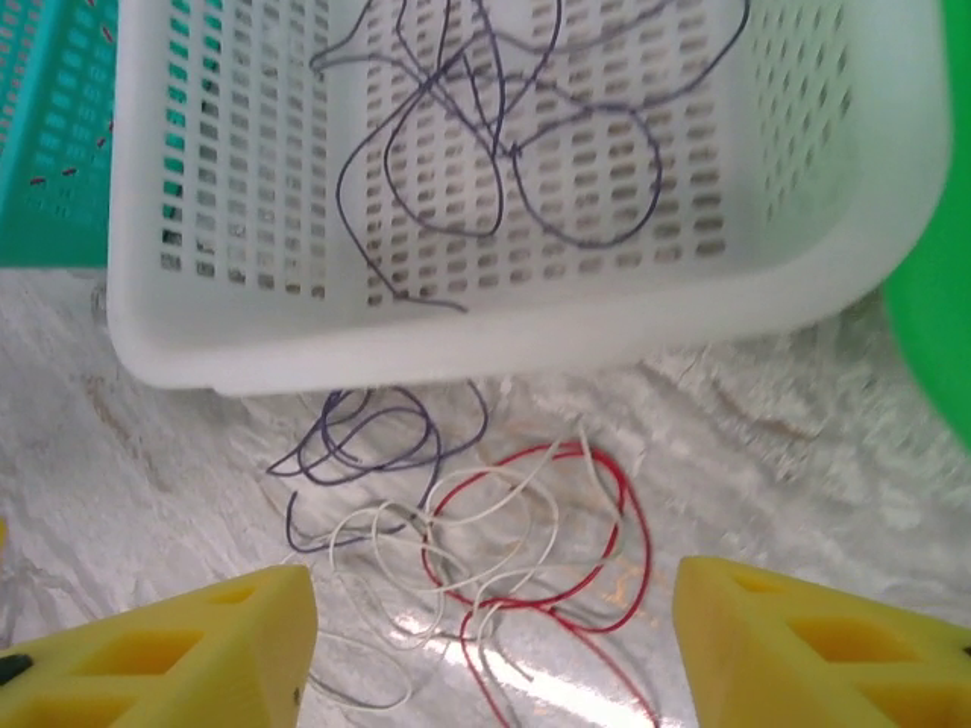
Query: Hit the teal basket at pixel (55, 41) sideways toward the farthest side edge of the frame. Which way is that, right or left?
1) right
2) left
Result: 1)
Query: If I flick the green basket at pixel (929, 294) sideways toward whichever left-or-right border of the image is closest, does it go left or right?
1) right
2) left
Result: 1)
